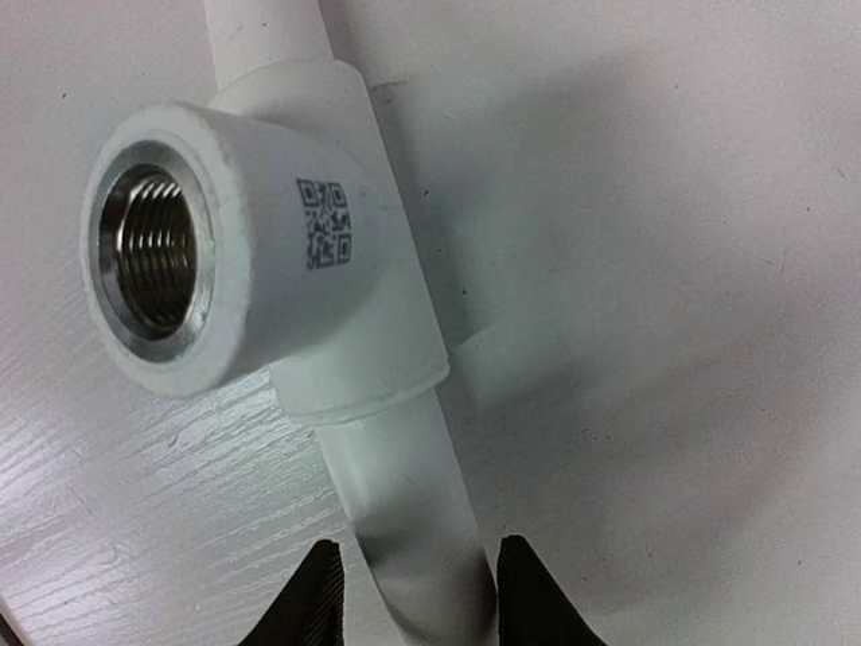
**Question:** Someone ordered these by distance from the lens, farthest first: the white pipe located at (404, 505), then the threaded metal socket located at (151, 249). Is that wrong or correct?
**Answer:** correct

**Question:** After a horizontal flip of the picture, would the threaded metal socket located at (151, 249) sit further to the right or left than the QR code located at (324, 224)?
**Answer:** right

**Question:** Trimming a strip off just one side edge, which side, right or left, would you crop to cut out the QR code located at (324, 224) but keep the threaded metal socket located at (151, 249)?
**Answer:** right

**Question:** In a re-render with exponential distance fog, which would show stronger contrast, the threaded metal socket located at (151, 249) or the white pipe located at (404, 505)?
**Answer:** the threaded metal socket

